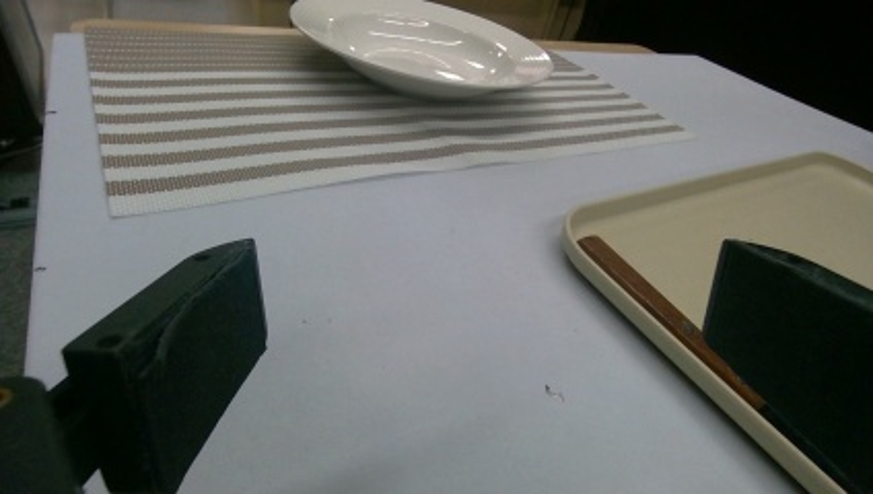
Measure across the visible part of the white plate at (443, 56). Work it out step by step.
Actual size ≈ 19.3 cm
Edge pixels: (290, 19), (545, 76)
Size in pixels = sqrt((545 - 290)^2 + (76 - 19)^2) = 261 px
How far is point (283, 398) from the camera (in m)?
0.142
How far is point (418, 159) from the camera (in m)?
0.271
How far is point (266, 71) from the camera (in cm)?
32.5
